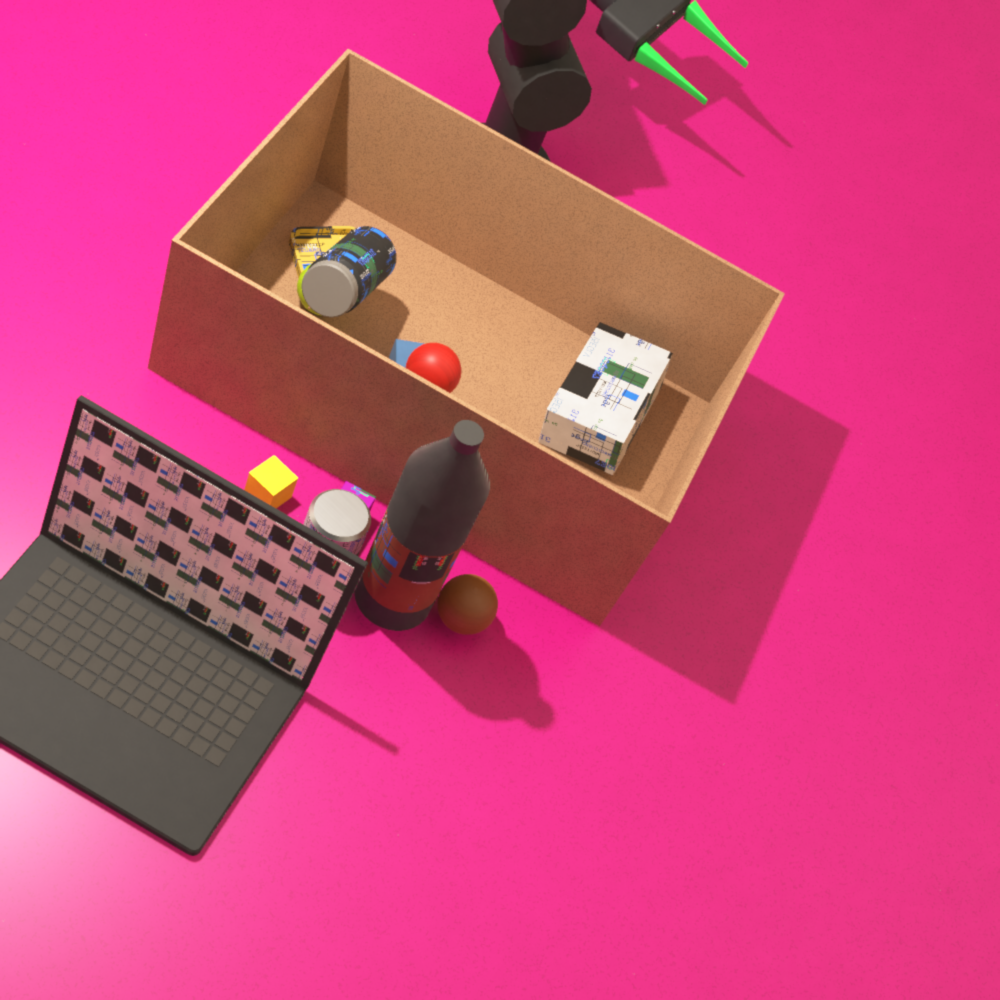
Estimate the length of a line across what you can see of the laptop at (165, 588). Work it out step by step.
Actual size ~ 32.9 cm
Endpoints: (56, 775), (228, 481)
Size in the image = sqrt((228 - 56)**2 + (775 - 481)**2) = 341 px
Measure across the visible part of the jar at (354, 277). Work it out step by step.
Actual size ~ 6.7 cm
Endpoints: (328, 249), (369, 293)
Size in the image = sqrt((369 - 328)**2 + (293 - 249)**2) = 60 px
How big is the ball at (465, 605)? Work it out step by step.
Actual size ~ 6.5 cm
Endpoints: (446, 625), (488, 583)
Size in the image = sqrt((488 - 446)**2 + (625 - 583)**2) = 59 px
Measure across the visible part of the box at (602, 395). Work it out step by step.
Actual size ~ 10.6 cm
Endpoints: (567, 376), (643, 418)
Size in the image = sqrt((643 - 567)**2 + (418 - 376)**2) = 87 px
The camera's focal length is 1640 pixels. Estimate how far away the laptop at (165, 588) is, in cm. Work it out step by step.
Distance from the camera = focal length * actual size / size in the image = 1640 * 32.9 / 341 = 158.2 cm
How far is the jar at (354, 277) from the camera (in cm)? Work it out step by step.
Distance from the camera = focal length * actual size / size in the image = 1640 * 6.7 / 60 = 183.1 cm
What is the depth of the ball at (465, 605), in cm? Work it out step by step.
Distance from the camera = focal length * actual size / size in the image = 1640 * 6.5 / 59 = 180.7 cm
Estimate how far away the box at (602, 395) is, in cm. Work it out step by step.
Distance from the camera = focal length * actual size / size in the image = 1640 * 10.6 / 87 = 199.8 cm
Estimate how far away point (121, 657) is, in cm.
166.8
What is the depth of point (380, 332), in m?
2.024
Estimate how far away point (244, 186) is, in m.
1.850
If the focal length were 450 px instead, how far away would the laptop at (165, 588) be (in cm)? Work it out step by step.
Distance from the camera = focal length * actual size / size in the image = 450 * 32.9 / 341 = 43.4 cm
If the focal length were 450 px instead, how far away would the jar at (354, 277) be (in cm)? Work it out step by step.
Distance from the camera = focal length * actual size / size in the image = 450 * 6.7 / 60 = 50.2 cm
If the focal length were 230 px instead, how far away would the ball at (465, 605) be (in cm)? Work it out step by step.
Distance from the camera = focal length * actual size / size in the image = 230 * 6.5 / 59 = 25.3 cm
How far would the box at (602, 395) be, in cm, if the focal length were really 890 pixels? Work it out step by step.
Distance from the camera = focal length * actual size / size in the image = 890 * 10.6 / 87 = 108.4 cm
